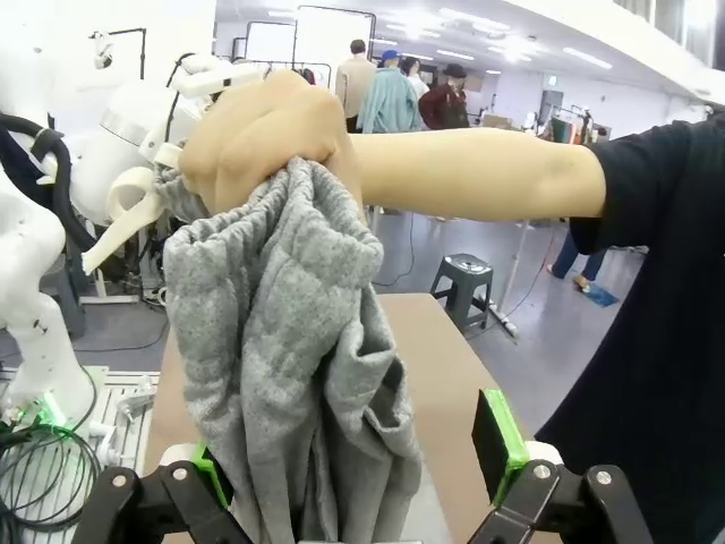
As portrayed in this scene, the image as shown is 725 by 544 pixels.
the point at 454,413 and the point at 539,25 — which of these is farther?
the point at 539,25

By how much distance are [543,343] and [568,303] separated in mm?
711

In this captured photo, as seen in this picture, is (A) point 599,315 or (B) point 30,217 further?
(A) point 599,315

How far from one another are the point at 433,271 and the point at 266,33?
3983 mm

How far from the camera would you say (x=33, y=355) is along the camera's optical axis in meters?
0.546

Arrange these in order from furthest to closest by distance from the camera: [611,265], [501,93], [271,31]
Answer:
[501,93]
[271,31]
[611,265]

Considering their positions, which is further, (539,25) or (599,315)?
(539,25)

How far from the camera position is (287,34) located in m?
4.525

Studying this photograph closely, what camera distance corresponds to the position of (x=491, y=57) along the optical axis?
223.53 inches

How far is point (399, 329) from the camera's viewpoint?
0.829 metres

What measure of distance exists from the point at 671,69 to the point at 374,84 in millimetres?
4281

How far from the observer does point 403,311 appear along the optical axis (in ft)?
2.923

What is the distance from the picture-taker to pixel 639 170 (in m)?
0.355

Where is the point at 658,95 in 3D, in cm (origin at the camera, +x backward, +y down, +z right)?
(-490.9, -303.2, 479.5)

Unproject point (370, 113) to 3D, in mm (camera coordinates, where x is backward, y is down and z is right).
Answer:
(-3534, -1541, 72)

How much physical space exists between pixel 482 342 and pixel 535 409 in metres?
0.575

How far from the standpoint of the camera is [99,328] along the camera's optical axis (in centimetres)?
206.9

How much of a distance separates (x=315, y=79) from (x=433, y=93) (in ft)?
3.970

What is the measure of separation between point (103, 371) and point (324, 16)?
4298 millimetres

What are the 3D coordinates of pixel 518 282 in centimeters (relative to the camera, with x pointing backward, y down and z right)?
(-306.1, 0.0, 121.5)

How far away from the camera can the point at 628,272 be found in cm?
357.9

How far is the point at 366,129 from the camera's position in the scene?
3657 millimetres

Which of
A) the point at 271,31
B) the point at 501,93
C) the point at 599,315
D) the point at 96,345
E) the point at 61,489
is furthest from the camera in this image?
the point at 501,93
